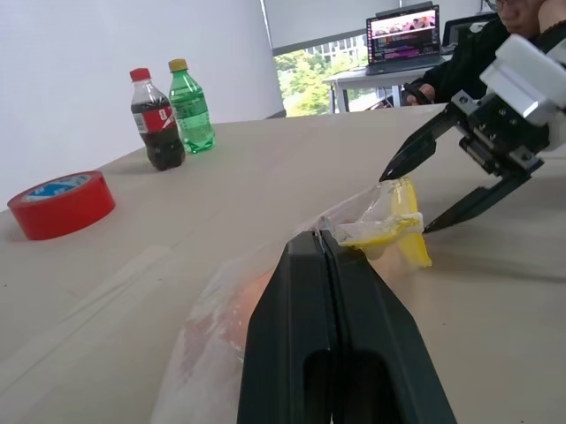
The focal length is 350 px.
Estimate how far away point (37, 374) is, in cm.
21.7
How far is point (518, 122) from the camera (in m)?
0.216
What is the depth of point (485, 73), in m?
0.214
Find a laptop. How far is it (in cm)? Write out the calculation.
Location: (403, 37)
Endpoints: (367, 44), (439, 35)
Span in the image = √((439 - 367)² + (44 - 35)²) = 73 px
Real span ≈ 28.4 cm
Distance = focal length · real span / span in the image = 350 · 28.4 / 73 = 136.2 cm
